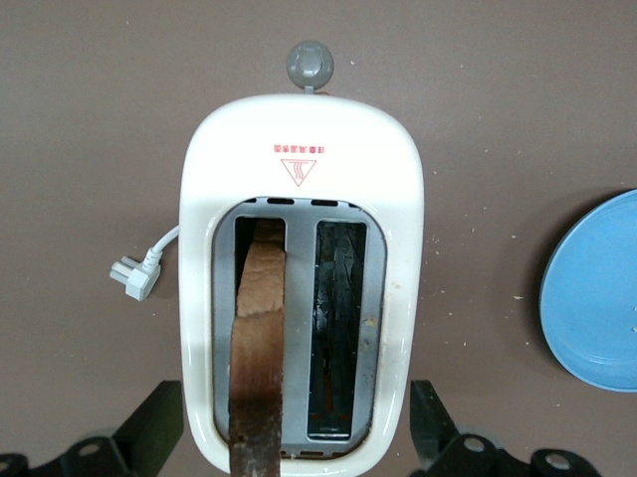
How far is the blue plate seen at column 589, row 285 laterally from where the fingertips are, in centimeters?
right 26 cm
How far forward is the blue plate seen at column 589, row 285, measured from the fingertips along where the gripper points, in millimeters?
199 mm
